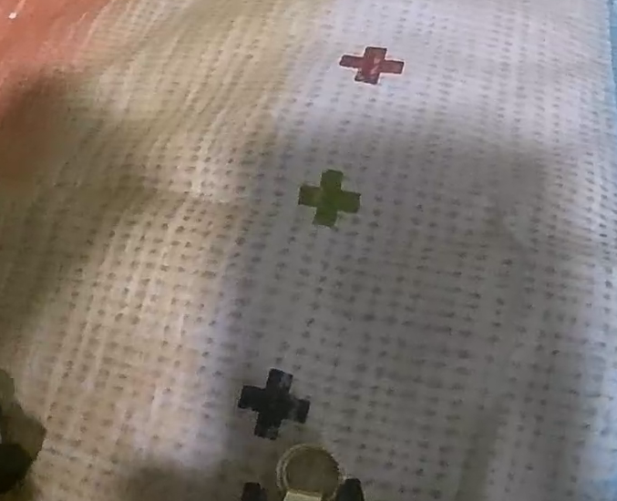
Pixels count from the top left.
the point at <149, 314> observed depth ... 5 inches.
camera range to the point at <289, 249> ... 6 inches.
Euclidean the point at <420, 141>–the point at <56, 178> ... 4 inches.
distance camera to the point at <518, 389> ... 5 inches.
